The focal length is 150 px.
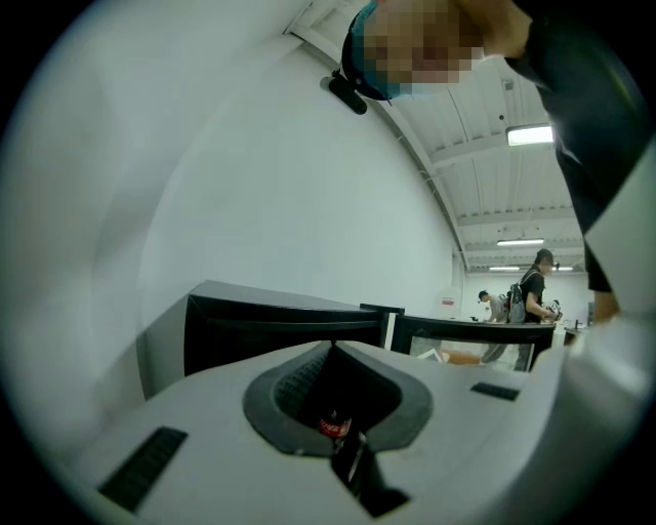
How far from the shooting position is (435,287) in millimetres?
1868

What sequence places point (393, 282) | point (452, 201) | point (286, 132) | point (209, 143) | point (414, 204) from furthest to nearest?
point (452, 201) → point (414, 204) → point (393, 282) → point (286, 132) → point (209, 143)

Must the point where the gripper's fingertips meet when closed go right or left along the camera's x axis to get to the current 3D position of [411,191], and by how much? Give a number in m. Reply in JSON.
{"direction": "right", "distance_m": 0.854}

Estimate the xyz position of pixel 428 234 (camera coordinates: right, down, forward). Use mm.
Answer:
(1233, -350, 1715)

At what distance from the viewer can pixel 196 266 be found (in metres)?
0.342

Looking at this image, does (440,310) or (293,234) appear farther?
(440,310)

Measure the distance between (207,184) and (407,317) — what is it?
619 millimetres

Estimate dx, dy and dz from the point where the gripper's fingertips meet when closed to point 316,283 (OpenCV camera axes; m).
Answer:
(-0.064, 0.035, 0.528)

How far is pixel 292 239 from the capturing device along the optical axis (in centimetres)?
55.7

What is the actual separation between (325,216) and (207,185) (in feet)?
1.506

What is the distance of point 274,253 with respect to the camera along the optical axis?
1.664 feet

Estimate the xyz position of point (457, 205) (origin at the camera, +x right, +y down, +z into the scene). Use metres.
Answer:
(2.852, -1.270, 2.755)

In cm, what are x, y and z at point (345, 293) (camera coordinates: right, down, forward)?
(8.2, 15.8, 76.3)

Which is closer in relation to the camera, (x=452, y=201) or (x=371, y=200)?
(x=371, y=200)

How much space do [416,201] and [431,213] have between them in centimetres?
54.2

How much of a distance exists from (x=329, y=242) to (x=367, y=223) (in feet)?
1.076

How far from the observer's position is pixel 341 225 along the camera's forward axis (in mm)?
735

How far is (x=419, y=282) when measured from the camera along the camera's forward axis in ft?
4.842

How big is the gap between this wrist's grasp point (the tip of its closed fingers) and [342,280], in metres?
0.640

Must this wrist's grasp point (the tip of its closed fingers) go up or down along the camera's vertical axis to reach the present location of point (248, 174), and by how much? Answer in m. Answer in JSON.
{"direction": "up", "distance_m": 0.338}

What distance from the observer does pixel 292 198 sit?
551 mm

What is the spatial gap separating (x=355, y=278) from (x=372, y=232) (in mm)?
316

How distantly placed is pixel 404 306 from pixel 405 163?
1440mm

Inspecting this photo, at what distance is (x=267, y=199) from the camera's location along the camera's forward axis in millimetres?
481

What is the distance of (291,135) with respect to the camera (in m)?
0.527

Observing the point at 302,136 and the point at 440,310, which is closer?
the point at 302,136

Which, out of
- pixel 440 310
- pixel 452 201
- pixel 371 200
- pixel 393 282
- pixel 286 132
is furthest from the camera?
pixel 452 201
